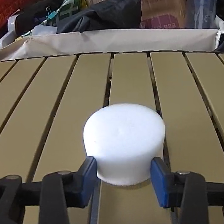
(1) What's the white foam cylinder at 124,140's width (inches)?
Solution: It measures about 2.1 inches.
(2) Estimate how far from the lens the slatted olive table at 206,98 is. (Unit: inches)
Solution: I'd say 10.9 inches.
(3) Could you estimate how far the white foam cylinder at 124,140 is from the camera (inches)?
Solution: Roughly 6.0 inches.
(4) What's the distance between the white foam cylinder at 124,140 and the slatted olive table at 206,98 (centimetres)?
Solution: Roughly 16.3 centimetres.
